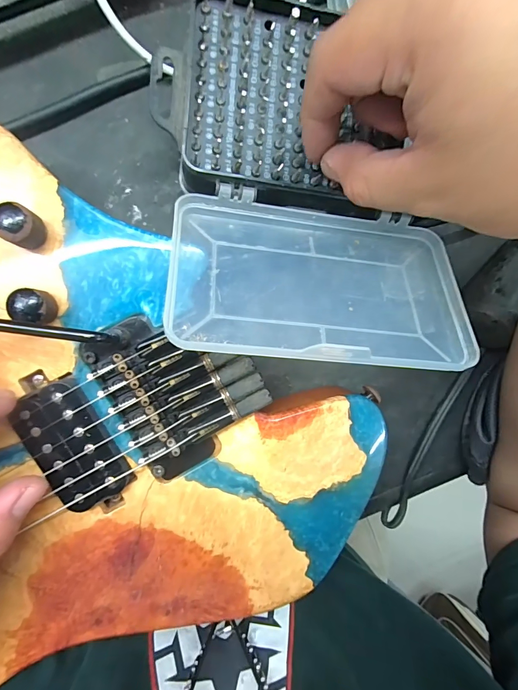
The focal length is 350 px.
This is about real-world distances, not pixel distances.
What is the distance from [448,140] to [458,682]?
0.807 feet

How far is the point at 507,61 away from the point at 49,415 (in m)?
0.219

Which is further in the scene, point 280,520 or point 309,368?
point 309,368

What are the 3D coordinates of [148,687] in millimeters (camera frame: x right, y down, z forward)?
(-63, 194, 184)

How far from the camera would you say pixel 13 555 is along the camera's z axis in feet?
0.572

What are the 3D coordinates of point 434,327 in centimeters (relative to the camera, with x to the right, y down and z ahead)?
(9.5, -0.9, 19.5)

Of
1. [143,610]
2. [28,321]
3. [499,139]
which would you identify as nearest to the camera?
[499,139]

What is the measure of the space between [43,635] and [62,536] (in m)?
0.060

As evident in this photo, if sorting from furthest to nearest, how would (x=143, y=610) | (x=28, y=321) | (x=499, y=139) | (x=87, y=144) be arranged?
(x=87, y=144), (x=143, y=610), (x=28, y=321), (x=499, y=139)

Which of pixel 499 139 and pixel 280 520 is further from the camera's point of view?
pixel 280 520

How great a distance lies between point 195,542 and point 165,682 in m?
0.084

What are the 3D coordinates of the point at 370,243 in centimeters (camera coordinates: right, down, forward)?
(6.6, -6.0, 21.4)

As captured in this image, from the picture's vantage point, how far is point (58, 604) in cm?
18.1

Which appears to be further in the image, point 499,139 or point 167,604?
point 167,604

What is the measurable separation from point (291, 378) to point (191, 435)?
3.49 inches

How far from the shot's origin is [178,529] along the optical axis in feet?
0.626

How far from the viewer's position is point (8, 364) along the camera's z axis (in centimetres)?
17.2

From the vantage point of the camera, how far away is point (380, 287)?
19.9 cm

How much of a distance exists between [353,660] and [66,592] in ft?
0.539

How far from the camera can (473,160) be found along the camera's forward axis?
120mm

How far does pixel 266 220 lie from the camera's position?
19.9cm

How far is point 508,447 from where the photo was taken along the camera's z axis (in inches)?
9.27

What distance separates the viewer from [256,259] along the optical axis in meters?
0.189
